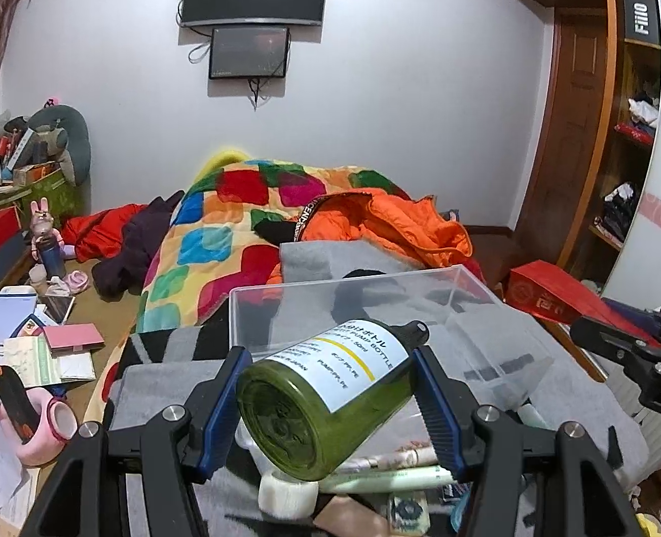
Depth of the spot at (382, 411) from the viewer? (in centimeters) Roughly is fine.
9

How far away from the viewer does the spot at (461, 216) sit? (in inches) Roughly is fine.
88

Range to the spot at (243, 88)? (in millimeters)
1423

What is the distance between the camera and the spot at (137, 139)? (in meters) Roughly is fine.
1.39

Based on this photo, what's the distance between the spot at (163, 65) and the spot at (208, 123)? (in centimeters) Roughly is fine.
45

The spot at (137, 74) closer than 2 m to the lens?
Yes.

